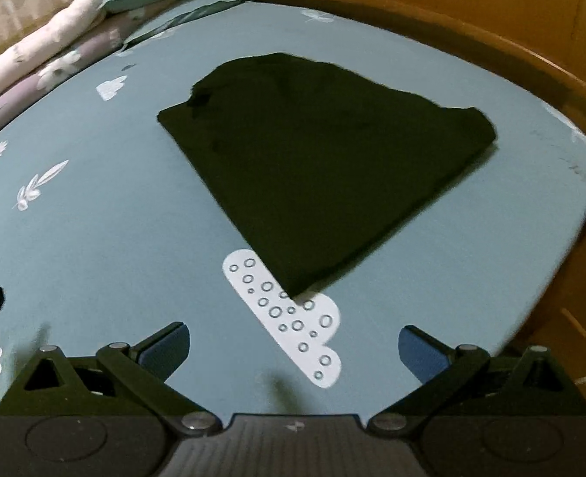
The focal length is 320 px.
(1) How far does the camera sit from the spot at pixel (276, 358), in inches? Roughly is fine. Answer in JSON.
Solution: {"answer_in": 9}
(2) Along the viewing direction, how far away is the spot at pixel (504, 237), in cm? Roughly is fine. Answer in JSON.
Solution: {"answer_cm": 25}
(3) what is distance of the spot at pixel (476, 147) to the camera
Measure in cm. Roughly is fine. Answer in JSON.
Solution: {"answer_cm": 28}
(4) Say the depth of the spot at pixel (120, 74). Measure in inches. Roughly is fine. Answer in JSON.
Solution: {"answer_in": 24}
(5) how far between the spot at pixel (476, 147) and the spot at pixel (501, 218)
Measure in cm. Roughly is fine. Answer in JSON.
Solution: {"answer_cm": 8}
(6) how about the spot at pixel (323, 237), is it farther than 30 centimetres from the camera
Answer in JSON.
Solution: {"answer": false}
